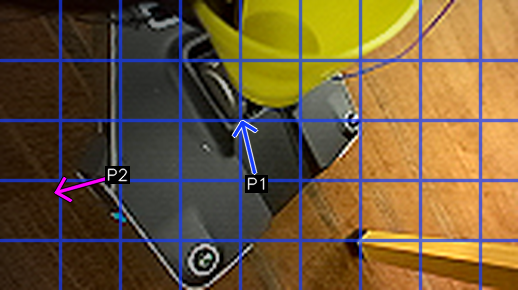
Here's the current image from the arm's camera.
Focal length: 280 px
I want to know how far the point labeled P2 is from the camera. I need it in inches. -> 25.8 inches
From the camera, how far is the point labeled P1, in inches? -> 23.6 inches
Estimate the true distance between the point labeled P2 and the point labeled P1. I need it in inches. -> 18.5 inches
